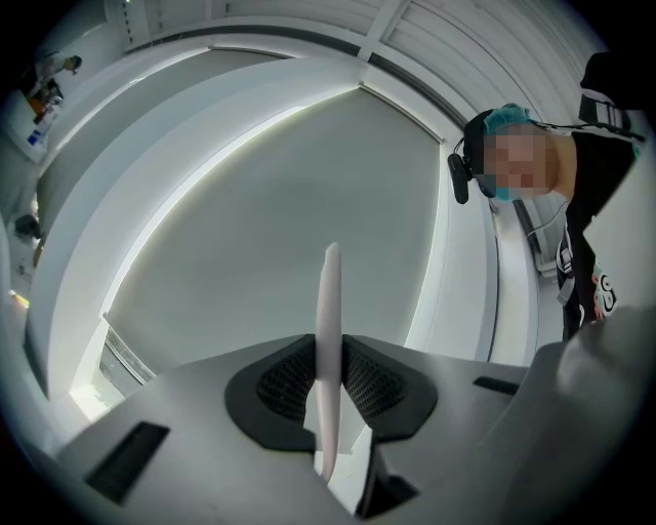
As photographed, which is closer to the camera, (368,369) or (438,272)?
(368,369)

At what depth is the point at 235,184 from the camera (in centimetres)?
35.2

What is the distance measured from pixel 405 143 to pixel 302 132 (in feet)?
1.746

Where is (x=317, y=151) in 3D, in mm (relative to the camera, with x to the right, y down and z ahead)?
(-38, -362, 447)

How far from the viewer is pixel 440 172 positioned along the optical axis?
0.667 meters

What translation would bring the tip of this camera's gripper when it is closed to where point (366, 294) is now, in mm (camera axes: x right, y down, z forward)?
(92, 36, 290)

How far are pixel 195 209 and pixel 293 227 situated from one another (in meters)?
0.263

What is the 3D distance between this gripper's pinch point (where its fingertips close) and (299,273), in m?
0.263

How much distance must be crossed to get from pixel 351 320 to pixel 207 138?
2.152 feet

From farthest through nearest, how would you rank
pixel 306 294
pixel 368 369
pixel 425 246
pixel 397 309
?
pixel 425 246
pixel 397 309
pixel 306 294
pixel 368 369

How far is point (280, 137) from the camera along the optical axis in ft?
1.374

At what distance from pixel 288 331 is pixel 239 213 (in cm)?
30.7

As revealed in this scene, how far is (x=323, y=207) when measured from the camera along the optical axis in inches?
16.19

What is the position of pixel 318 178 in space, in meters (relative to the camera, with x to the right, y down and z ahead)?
(-0.031, -0.243, 0.425)

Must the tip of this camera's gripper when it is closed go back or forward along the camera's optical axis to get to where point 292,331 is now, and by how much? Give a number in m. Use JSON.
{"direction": "forward", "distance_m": 0.221}

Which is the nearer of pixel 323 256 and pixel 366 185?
pixel 323 256

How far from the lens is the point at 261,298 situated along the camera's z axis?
32.6 cm

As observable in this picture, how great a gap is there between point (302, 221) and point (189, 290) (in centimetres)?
32.0

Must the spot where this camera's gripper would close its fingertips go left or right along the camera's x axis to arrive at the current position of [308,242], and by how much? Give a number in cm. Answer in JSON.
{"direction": "left", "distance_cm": 5.9}

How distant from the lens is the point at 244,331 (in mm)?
300

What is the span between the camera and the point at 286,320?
332mm

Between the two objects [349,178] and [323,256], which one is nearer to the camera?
[323,256]

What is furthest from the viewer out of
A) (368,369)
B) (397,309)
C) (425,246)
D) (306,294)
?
(425,246)

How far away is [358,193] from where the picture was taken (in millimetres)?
455

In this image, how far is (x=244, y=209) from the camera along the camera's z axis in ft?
1.144

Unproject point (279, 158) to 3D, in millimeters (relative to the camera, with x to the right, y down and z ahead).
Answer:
(-147, -308, 403)

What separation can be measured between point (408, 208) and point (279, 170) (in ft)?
1.474
